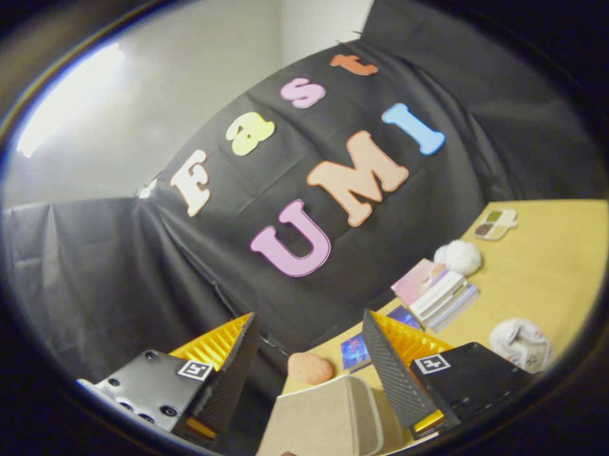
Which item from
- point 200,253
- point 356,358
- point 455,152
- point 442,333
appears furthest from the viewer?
point 200,253

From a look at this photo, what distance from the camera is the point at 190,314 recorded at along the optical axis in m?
0.813

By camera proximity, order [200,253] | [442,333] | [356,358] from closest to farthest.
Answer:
[442,333] → [356,358] → [200,253]

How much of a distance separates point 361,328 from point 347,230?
452mm

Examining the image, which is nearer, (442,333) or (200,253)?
(442,333)

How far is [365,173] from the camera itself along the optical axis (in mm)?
827

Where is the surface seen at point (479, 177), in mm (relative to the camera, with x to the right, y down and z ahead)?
(821, -287, 698)

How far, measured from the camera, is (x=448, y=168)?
74.2 centimetres

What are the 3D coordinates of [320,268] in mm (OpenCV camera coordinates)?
(65, 197, 858)

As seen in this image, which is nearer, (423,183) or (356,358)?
(356,358)

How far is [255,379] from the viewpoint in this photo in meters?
0.677

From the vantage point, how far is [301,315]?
34.16 inches

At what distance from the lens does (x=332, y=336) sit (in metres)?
0.838

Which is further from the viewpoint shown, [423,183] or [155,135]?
[155,135]

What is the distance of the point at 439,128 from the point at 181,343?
1645mm

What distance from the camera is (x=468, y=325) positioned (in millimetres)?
319

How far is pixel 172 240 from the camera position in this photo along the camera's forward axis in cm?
99.3

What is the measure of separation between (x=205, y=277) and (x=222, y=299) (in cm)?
15.9

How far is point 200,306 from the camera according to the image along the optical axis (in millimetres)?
843

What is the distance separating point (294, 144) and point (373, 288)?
0.811m

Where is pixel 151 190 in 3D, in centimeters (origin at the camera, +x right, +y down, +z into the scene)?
(-97.5, -28.7, 105.1)

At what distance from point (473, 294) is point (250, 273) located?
2.850 feet

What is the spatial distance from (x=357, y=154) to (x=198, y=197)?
0.811 m
